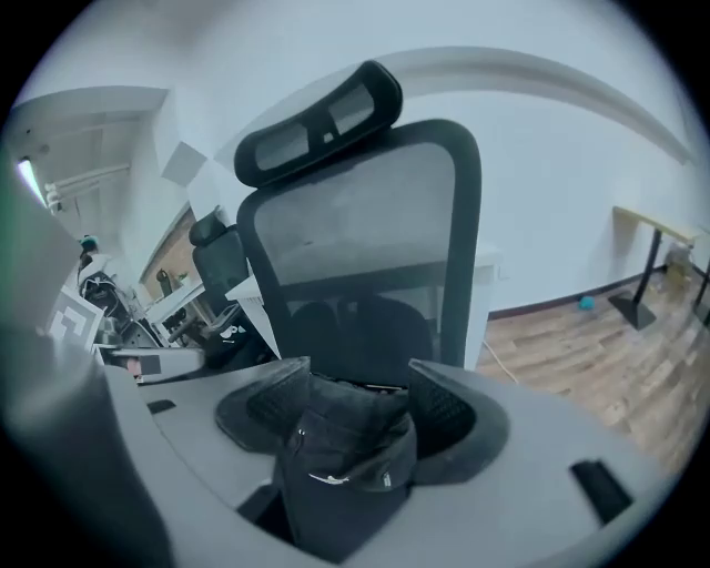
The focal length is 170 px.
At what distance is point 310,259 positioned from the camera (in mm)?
349

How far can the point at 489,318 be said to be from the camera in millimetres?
962

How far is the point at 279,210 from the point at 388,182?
0.244m

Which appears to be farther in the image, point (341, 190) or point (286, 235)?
point (286, 235)

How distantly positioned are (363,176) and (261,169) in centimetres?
22.6

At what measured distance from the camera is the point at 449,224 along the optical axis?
24.4 cm

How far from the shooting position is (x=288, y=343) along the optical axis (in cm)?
40.4

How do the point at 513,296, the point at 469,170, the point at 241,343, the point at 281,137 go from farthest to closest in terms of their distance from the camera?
1. the point at 513,296
2. the point at 241,343
3. the point at 281,137
4. the point at 469,170

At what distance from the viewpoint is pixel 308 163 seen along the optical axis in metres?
0.277

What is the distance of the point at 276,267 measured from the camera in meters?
0.374

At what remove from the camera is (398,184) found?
0.846ft

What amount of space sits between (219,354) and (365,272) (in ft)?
2.866

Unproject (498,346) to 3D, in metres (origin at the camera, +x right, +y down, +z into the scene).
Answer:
(0.853, 0.400, 0.794)

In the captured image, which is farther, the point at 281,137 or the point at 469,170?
the point at 281,137

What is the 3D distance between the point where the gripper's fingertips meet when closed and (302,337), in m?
0.325

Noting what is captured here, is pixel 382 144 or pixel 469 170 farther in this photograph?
pixel 382 144

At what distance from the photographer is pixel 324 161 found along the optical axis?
276 mm

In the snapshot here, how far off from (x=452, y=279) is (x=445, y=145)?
0.220 m

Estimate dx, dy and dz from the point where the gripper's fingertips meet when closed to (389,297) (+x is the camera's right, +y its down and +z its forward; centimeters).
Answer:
(6.9, -2.0, 20.6)

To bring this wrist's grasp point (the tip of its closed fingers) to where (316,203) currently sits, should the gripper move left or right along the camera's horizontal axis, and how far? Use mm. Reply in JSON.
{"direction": "left", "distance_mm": 74}

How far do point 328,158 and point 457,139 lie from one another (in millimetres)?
221

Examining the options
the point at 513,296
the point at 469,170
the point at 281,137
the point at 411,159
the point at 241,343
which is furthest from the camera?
the point at 513,296

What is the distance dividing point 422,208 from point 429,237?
0.052m

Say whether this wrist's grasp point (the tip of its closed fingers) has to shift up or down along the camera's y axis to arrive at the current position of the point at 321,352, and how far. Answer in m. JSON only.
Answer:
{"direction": "down", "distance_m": 0.125}

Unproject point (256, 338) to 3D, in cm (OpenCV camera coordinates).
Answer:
(-49.4, 28.8, 72.9)

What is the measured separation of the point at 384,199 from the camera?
0.275m

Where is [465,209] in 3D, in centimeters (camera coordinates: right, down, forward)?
(16.7, -11.0, 22.1)
